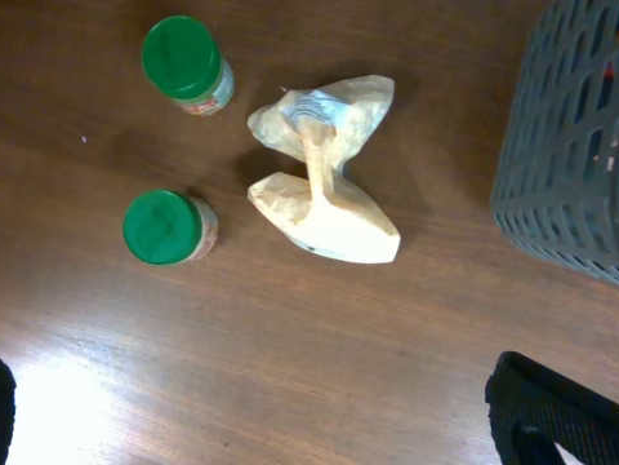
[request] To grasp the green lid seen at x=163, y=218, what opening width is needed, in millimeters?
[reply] 67 millimeters
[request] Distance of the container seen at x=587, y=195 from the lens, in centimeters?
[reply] 18.8 centimeters
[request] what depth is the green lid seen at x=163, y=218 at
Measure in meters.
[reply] 0.360 meters
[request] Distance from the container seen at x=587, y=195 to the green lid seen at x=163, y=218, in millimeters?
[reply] 294 millimeters
